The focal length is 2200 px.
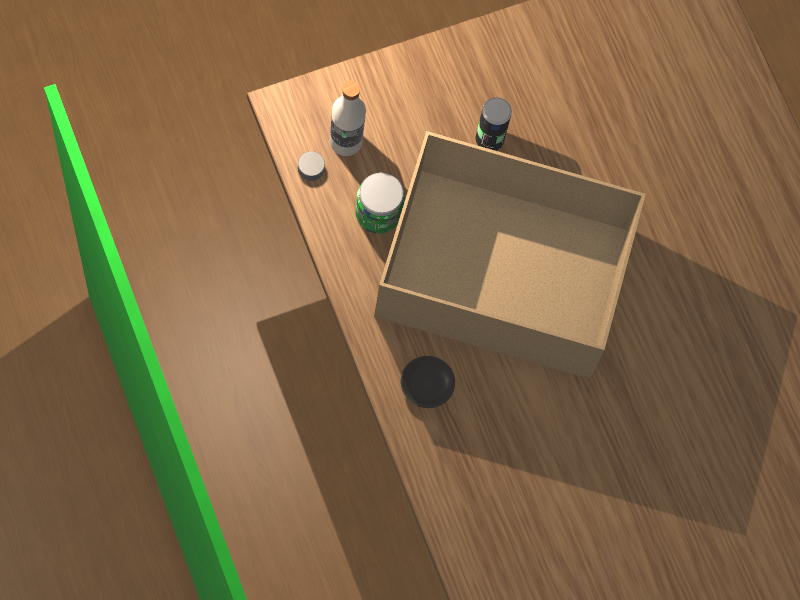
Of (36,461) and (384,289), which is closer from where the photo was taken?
(384,289)

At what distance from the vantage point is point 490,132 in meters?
3.96

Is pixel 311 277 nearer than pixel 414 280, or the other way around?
pixel 414 280

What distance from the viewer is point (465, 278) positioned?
395.9cm

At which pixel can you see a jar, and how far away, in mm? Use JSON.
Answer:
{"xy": [379, 203], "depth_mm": 3893}

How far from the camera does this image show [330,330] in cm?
477.4

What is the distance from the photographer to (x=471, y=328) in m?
3.84

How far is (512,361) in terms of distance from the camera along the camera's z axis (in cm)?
391.7

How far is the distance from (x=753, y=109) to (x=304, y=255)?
115.7 cm

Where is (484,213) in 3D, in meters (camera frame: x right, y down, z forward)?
(0.154, -0.157, 4.002)

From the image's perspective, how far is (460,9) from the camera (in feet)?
16.55

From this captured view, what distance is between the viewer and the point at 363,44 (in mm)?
5002

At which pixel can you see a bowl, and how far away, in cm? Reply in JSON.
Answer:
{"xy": [427, 382], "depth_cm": 389.0}

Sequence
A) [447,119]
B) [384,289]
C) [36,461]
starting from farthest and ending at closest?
[36,461] → [447,119] → [384,289]

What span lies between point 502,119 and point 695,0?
517mm

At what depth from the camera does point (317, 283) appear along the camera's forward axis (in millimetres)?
4807

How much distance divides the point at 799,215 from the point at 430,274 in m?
0.69

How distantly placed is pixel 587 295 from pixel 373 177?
44.1 cm

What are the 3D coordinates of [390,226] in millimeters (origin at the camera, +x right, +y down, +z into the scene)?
(-17, -132, 3953)
